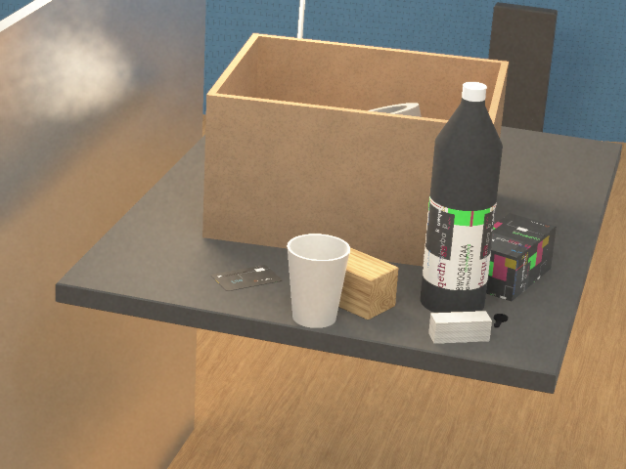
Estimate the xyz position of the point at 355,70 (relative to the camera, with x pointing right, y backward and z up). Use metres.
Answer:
(0.066, -2.440, 0.255)

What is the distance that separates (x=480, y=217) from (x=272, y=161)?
33.3cm

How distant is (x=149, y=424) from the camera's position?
292.8 centimetres

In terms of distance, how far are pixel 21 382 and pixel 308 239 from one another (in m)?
0.529

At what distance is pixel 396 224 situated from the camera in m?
2.215

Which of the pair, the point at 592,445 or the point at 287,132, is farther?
the point at 592,445

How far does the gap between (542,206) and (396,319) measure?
0.476 metres

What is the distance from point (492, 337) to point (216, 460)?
1.197 meters

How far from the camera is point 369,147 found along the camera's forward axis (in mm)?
2175

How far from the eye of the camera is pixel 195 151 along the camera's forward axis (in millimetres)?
2581

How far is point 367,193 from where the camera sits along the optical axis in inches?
86.77

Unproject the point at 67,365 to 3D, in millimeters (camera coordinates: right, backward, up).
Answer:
(-387, -2471, -207)

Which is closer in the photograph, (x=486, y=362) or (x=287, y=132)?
(x=486, y=362)

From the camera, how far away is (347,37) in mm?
4777

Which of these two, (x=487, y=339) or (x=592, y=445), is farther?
(x=592, y=445)

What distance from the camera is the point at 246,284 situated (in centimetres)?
214.7

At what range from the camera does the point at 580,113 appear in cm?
484.8
